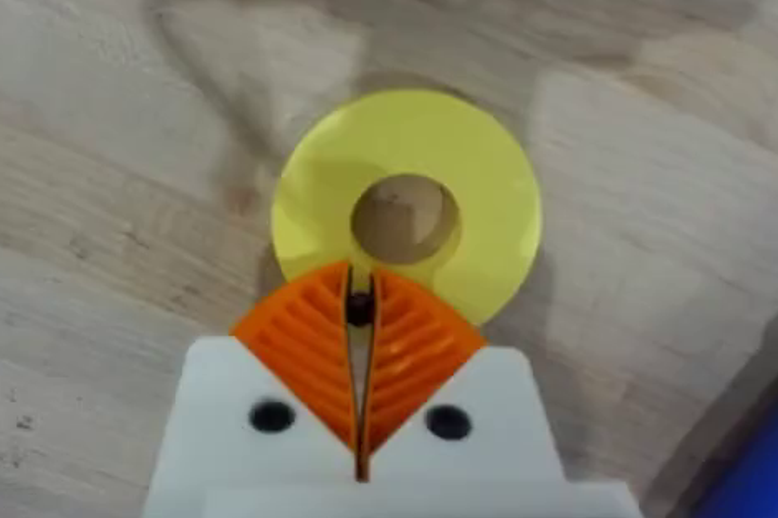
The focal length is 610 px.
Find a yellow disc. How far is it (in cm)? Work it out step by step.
Pixel: (406, 131)
Edges: (287, 167), (539, 227)
Size in the image = sqrt((539 - 287)^2 + (227 - 167)^2) = 259 px
Real size ≈ 8.6 cm
Distance from the camera = focal length * real size / size in the image = 610 * 8.6 / 259 = 20.3 cm
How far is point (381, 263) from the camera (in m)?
0.21
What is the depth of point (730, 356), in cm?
23.4
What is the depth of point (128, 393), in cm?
24.1
